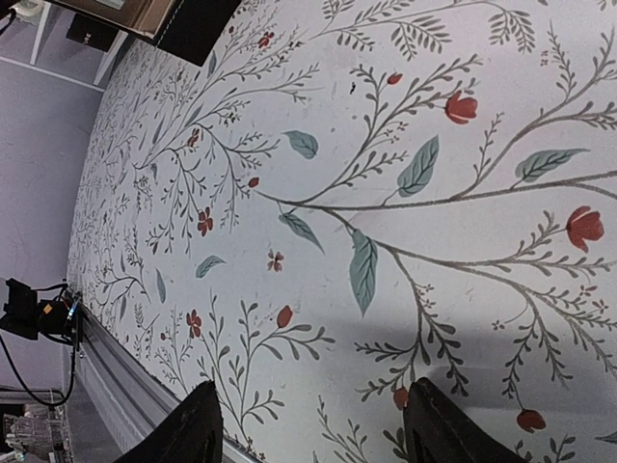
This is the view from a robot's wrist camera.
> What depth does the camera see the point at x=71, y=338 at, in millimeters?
454 mm
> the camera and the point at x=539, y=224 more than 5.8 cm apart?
Yes
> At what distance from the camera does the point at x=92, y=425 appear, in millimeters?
364 mm
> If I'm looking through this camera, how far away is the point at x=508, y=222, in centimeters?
8.5 cm
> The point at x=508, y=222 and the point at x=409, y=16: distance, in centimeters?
9.7 cm
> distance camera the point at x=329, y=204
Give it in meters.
0.132 m
